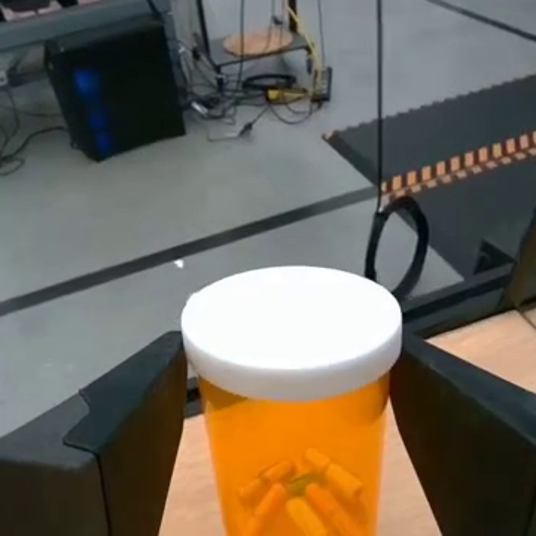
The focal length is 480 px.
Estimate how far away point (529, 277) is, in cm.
18.5
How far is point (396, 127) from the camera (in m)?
2.008
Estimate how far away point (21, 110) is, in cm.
259.5
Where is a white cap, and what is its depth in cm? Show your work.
Position in the image: (294, 331)
Edges: (183, 333), (401, 333)
Span in pixels = 401 - 183 = 218 px
Physical span: about 4.1 cm
Depth = focal length * physical span / span in pixels = 480 * 4.1 / 218 = 9.0 cm
